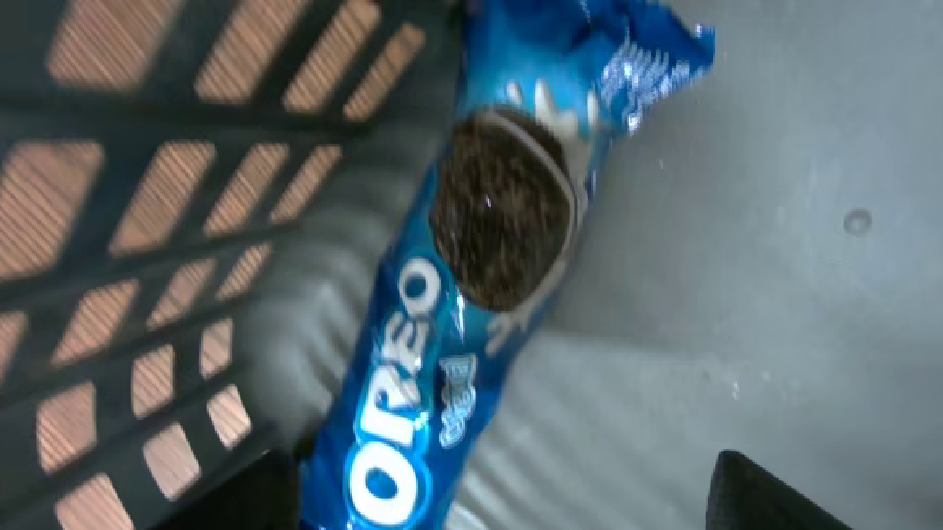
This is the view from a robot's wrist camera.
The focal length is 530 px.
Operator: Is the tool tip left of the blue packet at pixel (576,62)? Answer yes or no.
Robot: Yes.
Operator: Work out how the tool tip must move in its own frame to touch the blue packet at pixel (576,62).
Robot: Right: 17 mm / up: 67 mm / forward: 46 mm.
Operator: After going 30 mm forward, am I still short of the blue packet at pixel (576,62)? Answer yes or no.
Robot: Yes.
